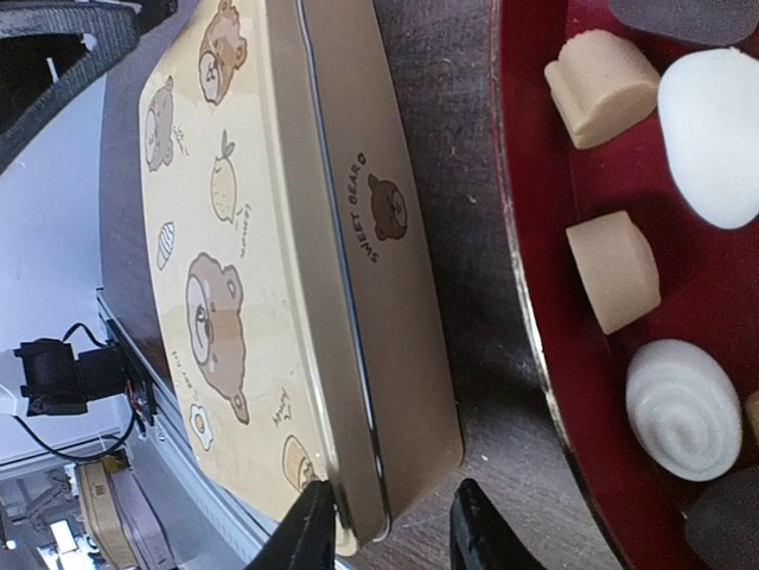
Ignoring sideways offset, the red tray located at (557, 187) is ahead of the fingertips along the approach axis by 0.026 meters.
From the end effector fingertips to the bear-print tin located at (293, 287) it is 0.058 meters.
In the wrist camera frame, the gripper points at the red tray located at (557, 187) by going up.
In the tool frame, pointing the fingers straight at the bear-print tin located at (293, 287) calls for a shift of 0.022 meters to the left and 0.050 meters up.
